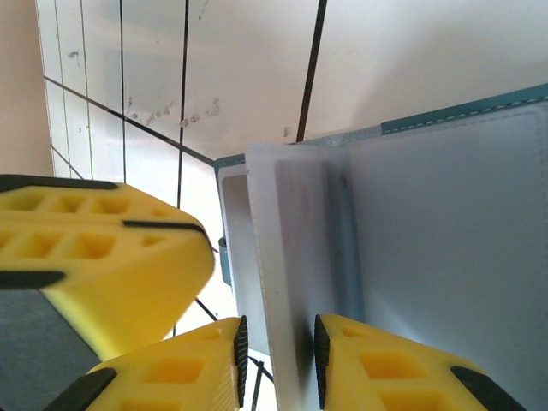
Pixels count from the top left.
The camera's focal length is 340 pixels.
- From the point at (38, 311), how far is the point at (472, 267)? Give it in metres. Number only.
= 0.112
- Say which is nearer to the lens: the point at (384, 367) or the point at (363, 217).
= point at (384, 367)
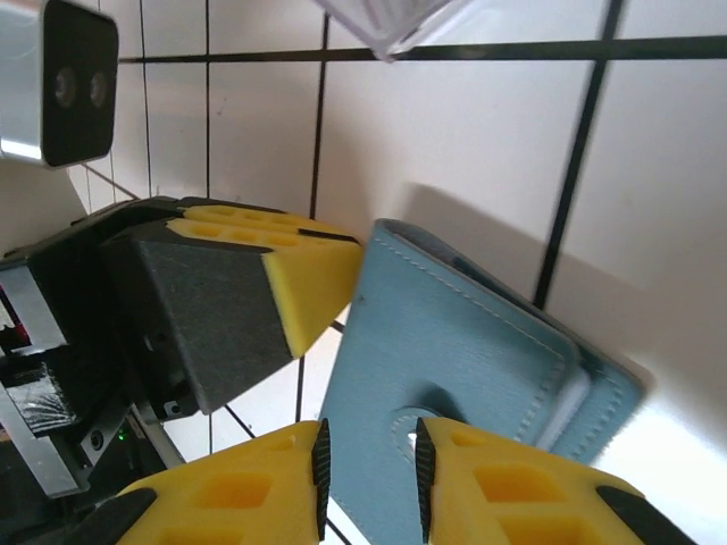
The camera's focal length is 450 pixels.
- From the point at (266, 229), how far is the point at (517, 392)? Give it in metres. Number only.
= 0.095
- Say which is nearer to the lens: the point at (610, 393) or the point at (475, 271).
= point at (610, 393)
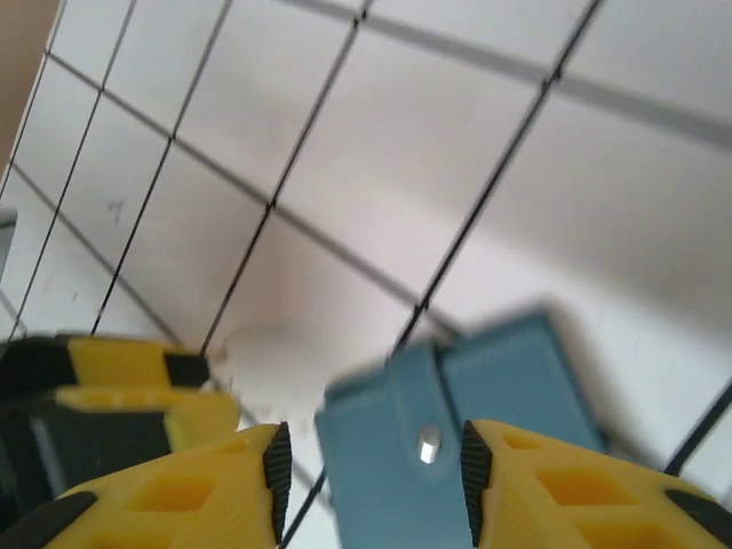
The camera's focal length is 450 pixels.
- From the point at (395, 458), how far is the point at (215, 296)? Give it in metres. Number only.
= 0.138
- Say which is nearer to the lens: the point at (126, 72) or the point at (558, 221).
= point at (558, 221)
